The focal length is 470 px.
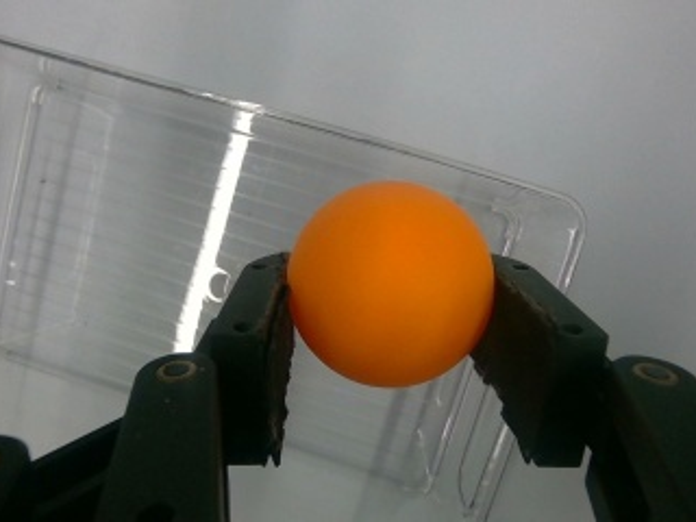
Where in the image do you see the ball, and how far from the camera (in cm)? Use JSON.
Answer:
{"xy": [388, 281], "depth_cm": 7.2}

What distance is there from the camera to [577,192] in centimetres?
22.4

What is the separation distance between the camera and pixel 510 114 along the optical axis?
22.3 cm

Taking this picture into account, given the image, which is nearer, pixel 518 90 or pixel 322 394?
pixel 518 90

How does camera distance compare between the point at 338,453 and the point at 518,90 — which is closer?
the point at 518,90

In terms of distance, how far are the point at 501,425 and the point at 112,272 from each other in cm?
21.9

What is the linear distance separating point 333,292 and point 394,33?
0.189m

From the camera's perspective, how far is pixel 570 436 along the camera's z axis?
6.9 centimetres

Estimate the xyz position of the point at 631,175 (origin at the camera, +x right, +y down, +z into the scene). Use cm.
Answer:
(13.3, -4.0, 22.1)

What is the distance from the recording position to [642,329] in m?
0.228

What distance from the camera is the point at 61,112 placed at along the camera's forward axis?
0.801 ft

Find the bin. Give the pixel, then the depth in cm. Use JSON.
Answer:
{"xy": [81, 242], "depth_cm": 25.1}

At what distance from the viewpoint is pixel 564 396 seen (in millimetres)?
67

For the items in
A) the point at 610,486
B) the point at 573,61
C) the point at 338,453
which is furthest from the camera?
the point at 338,453

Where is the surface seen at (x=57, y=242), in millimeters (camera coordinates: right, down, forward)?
(-157, -10, 253)

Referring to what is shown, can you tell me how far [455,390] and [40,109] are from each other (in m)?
0.261

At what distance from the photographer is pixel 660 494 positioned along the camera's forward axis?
0.160 feet

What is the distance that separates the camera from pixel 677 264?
223mm
